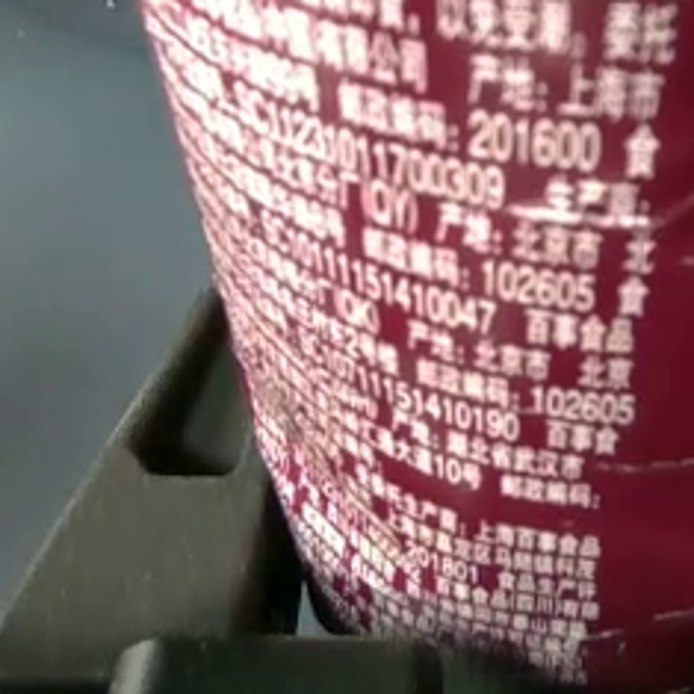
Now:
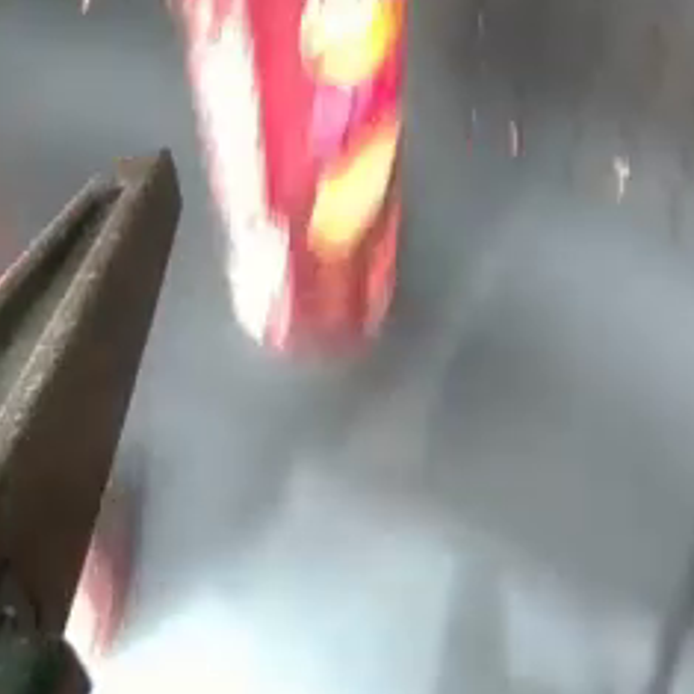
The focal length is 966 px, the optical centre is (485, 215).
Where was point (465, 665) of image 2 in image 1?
out of view
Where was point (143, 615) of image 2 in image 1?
out of view
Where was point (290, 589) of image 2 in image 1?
out of view
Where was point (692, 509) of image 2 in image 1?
out of view
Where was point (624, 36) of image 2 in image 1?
out of view
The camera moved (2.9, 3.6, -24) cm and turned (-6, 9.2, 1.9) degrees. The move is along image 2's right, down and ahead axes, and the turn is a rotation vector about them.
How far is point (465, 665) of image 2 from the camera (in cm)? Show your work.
Same point in image 1: out of view, so can't triangulate
Depth by eye: about 30.4 cm
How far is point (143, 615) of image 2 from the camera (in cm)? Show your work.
Same point in image 1: out of view, so can't triangulate
Depth by eye: about 30.7 cm
